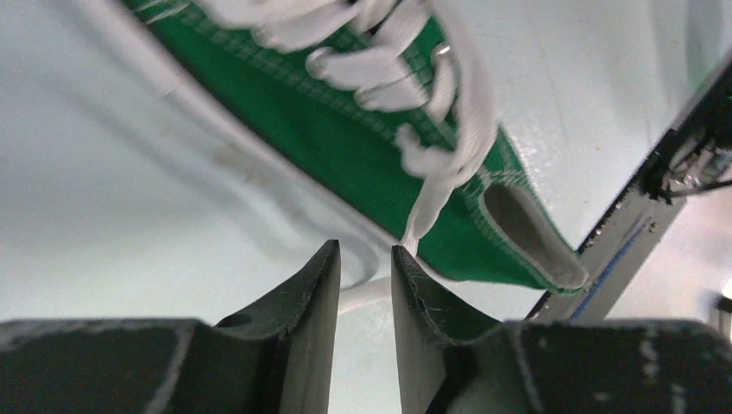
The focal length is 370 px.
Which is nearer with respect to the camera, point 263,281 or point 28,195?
point 28,195

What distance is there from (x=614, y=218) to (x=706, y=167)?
153 millimetres

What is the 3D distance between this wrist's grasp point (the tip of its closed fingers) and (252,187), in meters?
0.05

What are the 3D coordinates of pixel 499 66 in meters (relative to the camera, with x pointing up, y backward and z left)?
(0.080, -0.210, -0.074)

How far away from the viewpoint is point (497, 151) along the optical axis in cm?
13.5

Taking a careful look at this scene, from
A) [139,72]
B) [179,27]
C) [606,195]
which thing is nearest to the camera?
[179,27]

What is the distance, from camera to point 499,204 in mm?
154

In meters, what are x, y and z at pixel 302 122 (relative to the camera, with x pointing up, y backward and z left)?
(0.029, -0.124, 0.022)

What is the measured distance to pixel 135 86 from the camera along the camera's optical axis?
0.12m

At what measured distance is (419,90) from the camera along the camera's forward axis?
0.11 metres

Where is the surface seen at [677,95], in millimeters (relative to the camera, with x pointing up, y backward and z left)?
(105, -341, -287)

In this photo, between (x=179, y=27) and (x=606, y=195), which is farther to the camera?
(x=606, y=195)

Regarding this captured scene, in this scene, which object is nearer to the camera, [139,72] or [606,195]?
[139,72]

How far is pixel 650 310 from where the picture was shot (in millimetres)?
478

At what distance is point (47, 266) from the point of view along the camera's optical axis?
0.414 ft

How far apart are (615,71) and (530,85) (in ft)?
0.33

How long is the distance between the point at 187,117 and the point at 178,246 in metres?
0.05

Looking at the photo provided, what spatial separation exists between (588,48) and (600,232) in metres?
0.17

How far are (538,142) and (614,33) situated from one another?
0.10 metres

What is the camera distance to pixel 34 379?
3.1 cm

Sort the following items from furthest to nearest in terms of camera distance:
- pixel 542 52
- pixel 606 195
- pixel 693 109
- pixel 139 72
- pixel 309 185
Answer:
1. pixel 693 109
2. pixel 606 195
3. pixel 542 52
4. pixel 309 185
5. pixel 139 72

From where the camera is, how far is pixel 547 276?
170mm

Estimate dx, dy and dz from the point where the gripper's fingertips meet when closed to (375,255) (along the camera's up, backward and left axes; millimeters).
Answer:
(-9, -55, -6)

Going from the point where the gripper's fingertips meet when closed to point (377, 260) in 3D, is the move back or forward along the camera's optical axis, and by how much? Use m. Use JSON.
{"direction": "forward", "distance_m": 0.057}

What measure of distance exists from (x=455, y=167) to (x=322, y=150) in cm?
4.8

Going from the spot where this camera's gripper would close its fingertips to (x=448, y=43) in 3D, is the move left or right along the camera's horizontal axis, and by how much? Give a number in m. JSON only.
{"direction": "right", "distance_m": 0.026}

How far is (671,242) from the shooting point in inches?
17.33
